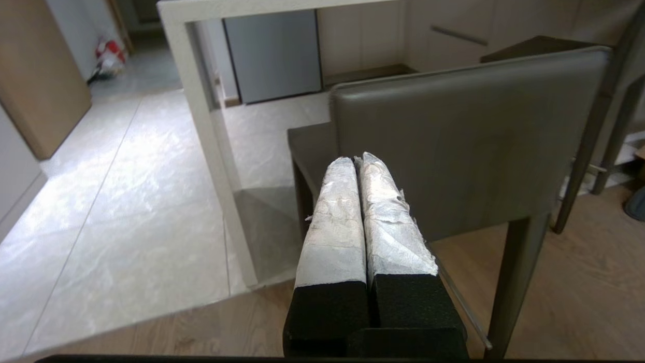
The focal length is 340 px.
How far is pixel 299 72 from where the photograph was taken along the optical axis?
8.130 feet

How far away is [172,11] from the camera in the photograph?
651mm

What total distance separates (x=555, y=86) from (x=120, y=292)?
130.6cm

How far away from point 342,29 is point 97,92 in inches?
90.71

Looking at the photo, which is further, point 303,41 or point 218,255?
point 303,41

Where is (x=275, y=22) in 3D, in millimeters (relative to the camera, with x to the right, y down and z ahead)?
(-311, -1058, 2250)

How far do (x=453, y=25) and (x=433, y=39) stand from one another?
233 millimetres

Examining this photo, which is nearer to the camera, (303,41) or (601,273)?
(601,273)

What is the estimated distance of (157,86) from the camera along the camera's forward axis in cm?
303.6

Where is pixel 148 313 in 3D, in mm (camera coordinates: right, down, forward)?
(-548, 415, 1053)

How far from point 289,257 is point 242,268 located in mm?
196

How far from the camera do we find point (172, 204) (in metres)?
1.537

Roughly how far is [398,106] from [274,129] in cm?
178.6

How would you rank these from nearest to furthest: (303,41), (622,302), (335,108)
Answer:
(335,108), (622,302), (303,41)

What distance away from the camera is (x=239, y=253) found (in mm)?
1028

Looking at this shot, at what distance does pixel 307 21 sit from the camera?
230.2cm

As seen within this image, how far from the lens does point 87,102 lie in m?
2.718

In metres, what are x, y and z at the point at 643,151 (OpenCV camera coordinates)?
(1.280, -0.121, 1.325)

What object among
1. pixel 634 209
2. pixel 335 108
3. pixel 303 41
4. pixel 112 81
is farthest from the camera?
pixel 112 81

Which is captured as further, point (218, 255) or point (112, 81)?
point (112, 81)

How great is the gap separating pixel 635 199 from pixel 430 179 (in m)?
1.317

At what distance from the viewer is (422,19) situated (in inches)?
92.65

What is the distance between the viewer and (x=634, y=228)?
1194 millimetres
